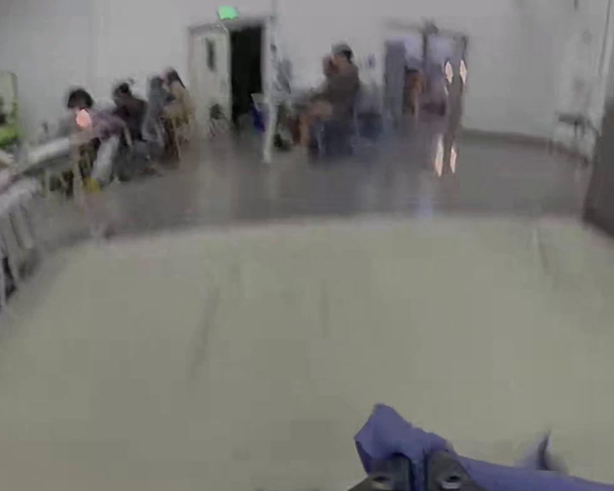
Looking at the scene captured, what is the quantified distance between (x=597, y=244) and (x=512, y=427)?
0.921 metres

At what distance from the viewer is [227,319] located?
0.722 metres

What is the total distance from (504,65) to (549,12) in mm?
1729

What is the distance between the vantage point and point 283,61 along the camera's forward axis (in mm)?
5956

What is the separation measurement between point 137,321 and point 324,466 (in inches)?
20.82

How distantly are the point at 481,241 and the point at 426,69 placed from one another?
6439 millimetres

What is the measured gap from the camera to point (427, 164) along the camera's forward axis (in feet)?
14.085

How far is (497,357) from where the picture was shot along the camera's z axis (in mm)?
553

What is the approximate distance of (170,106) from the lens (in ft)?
14.522

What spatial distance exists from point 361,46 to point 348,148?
268.4cm

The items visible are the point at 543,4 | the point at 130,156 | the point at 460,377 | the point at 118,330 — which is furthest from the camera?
the point at 543,4

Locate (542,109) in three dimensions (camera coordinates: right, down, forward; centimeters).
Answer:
(483.7, -322.2, 637.3)

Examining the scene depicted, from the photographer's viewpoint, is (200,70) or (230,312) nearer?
(230,312)

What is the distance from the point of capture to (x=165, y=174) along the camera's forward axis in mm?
4280

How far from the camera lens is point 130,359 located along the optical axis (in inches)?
25.04

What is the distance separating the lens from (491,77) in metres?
6.197

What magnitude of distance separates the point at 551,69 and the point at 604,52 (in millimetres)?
1292

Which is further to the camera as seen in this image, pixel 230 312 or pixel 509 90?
pixel 509 90

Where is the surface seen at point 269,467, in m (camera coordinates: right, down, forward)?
(-0.066, 0.287, 0.420)

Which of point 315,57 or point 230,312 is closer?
point 230,312

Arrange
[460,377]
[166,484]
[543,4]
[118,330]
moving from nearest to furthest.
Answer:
[166,484] < [460,377] < [118,330] < [543,4]

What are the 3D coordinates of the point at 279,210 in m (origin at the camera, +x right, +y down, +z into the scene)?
(-0.221, -0.271, 2.838)

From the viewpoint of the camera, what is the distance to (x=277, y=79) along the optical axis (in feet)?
19.885
